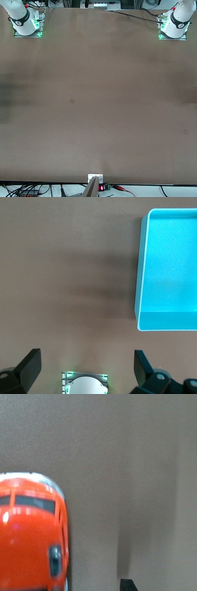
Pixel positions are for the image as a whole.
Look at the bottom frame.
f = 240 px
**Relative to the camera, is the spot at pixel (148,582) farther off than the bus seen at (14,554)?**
yep

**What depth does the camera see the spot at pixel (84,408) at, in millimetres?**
141 mm

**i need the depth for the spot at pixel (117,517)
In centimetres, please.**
15.4 cm

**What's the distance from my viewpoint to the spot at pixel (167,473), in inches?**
6.2 in

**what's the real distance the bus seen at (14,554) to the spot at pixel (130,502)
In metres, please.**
0.079 m

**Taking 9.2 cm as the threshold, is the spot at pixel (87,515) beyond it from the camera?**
yep

